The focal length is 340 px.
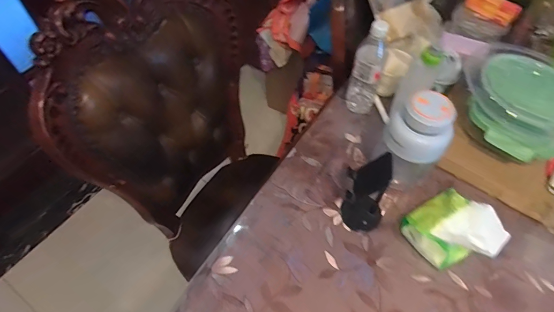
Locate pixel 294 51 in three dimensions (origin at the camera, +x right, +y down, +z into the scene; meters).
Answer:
(0.074, -0.430, 1.388)

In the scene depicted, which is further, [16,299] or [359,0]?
[16,299]

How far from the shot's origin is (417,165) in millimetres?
625

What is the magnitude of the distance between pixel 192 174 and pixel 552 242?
0.847 meters

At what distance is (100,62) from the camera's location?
634 mm

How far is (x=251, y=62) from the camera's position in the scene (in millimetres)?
1791

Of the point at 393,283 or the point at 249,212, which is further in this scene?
the point at 249,212

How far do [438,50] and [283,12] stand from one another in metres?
0.881

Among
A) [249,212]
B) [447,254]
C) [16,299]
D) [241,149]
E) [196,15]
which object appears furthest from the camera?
[16,299]

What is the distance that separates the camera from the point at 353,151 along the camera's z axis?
73.9 cm

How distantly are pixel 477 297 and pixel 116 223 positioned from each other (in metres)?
1.468

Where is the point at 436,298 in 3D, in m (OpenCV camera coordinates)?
(0.274, 0.246, 0.580)

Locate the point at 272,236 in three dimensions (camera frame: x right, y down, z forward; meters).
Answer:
(-0.008, 0.154, 0.642)

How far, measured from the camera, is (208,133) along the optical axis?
3.097 ft

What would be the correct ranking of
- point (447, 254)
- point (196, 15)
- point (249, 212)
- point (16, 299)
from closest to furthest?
point (447, 254) < point (249, 212) < point (196, 15) < point (16, 299)

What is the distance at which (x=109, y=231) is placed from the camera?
1551mm

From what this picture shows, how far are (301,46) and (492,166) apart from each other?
864mm

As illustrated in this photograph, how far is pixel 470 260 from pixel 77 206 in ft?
5.276

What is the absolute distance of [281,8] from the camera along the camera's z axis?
138.0 centimetres

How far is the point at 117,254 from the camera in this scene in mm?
1566

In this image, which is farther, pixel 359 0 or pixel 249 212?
pixel 359 0

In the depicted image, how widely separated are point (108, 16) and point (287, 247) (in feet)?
1.780

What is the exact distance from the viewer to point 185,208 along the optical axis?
104.4 centimetres
